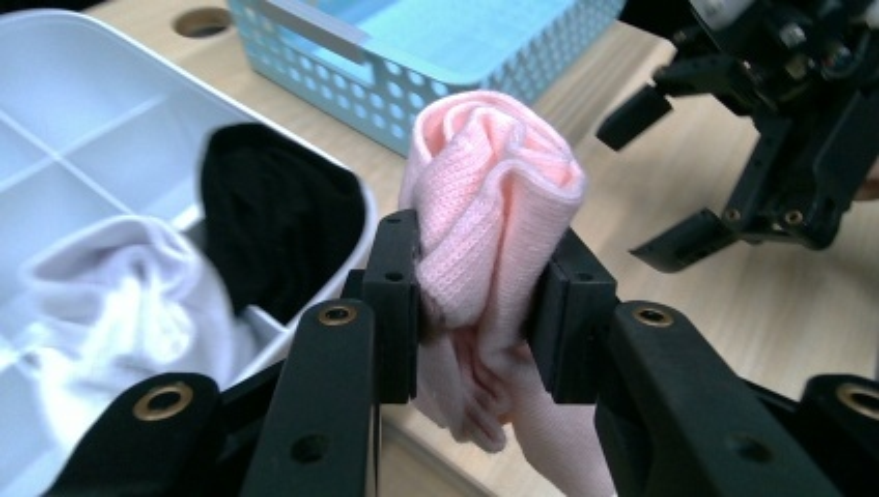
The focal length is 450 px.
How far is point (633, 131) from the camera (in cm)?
27.6
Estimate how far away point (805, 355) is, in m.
0.24
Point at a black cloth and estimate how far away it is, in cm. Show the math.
Position in the image: (282, 199)
Opposite edges: (228, 290), (305, 150)
Size in pixels = √((305 − 228)² + (290 − 150)²) = 160 px
Actual size ≈ 6.4 cm
Depth = focal length × actual size ÷ size in pixels = 450 × 6.4 ÷ 160 = 18.0 cm
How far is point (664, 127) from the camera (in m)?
0.34
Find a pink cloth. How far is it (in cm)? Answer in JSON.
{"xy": [496, 179], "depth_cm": 8.5}
